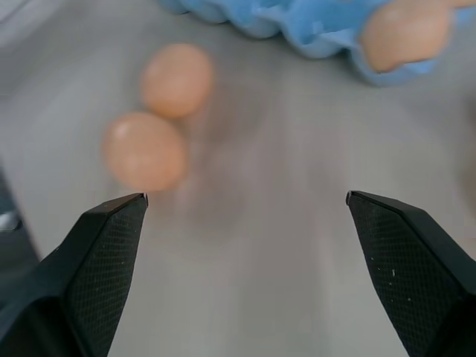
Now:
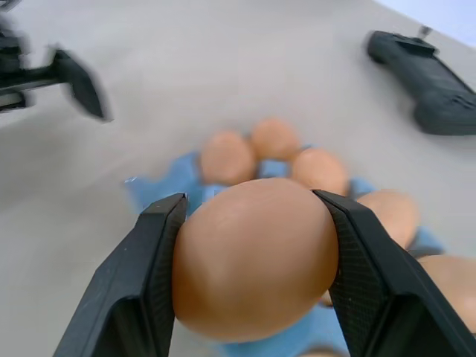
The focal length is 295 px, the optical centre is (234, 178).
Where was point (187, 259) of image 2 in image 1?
moved
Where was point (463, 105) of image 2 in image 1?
out of view
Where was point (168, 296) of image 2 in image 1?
on the gripper
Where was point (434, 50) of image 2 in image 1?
out of view
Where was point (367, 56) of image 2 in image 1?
out of view
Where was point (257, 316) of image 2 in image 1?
moved
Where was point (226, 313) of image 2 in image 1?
moved
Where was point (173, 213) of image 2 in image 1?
on the gripper
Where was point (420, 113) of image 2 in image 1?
out of view
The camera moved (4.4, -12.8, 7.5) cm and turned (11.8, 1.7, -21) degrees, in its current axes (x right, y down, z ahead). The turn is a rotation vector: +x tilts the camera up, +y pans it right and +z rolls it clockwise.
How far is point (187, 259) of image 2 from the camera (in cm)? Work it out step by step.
Same point in image 1: it moved, so can't triangulate
Depth by eye ≈ 7.3 cm
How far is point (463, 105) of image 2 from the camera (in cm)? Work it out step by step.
Same point in image 1: out of view, so can't triangulate
Depth by eye ≈ 32.1 cm
